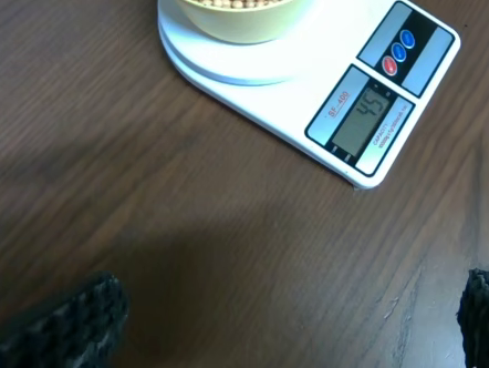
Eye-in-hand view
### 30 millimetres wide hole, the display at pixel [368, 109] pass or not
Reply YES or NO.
YES.

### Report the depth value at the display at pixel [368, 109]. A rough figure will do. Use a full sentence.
The distance from the camera to the display at pixel [368, 109] is 252 millimetres.

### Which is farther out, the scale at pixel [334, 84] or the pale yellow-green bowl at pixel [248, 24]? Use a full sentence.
Of the scale at pixel [334, 84] and the pale yellow-green bowl at pixel [248, 24], the one with the larger depth is the scale.

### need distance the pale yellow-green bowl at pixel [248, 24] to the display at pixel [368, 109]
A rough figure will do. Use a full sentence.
The distance from the pale yellow-green bowl at pixel [248, 24] to the display at pixel [368, 109] is 99 millimetres.

